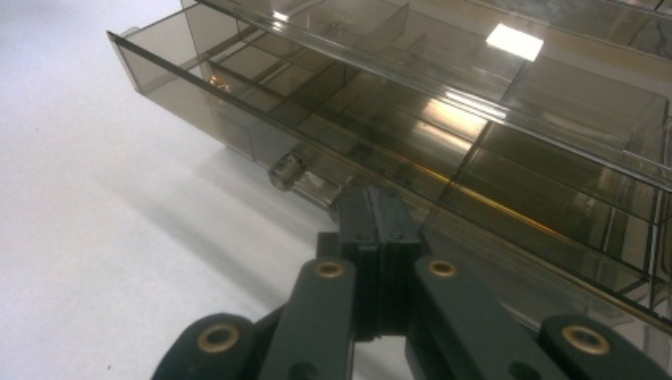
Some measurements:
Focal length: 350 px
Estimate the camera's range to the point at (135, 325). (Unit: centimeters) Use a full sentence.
From the lens, the point at (135, 325) is about 17.2cm away.
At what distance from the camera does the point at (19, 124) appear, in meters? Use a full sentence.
Seen from the camera, the point at (19, 124) lies at a depth of 0.254m.
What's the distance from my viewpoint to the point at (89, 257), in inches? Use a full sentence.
Along the camera's viewing axis, the point at (89, 257) is 7.6in out.
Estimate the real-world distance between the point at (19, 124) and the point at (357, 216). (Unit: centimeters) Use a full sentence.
The distance from the point at (19, 124) to the point at (357, 216) is 29.7cm.
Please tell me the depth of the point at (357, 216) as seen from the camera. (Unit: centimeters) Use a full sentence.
Seen from the camera, the point at (357, 216) lies at a depth of 8.8cm.
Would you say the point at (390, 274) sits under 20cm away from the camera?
Yep
